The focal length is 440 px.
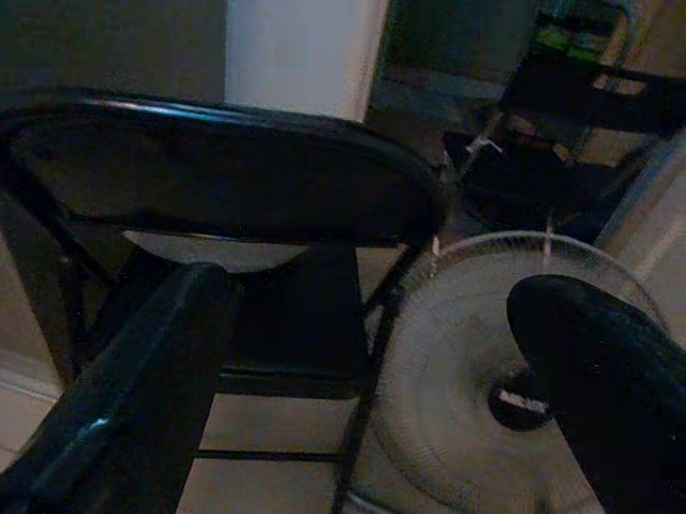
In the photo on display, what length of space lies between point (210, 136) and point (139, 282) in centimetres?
35.8

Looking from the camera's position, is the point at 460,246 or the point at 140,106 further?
the point at 460,246

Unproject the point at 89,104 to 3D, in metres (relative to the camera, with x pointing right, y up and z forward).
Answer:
(-0.176, 0.106, 0.302)

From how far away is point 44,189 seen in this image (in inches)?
15.32

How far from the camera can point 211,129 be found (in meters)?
0.32

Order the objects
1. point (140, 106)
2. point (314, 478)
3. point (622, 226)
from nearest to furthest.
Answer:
point (140, 106)
point (314, 478)
point (622, 226)

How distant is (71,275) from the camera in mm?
508

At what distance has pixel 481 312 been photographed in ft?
1.89

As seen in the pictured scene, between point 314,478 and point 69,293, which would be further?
point 314,478

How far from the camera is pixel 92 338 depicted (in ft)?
1.73

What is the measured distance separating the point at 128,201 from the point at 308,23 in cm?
65.6

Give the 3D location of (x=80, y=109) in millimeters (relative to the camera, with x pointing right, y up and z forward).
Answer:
(-183, 103, 304)

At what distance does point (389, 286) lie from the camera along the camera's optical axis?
53.7 cm

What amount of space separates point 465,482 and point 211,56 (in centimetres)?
90.0

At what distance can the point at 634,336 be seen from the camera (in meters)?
0.07

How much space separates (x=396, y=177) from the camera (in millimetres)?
361

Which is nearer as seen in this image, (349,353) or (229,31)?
(349,353)

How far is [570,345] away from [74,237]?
54.1 cm

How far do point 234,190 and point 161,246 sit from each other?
0.822ft

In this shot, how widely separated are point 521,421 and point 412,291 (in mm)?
222

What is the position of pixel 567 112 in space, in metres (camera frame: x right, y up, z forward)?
(0.455, 0.288, 0.868)

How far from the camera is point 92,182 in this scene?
14.82 inches

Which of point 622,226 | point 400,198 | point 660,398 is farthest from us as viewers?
point 622,226
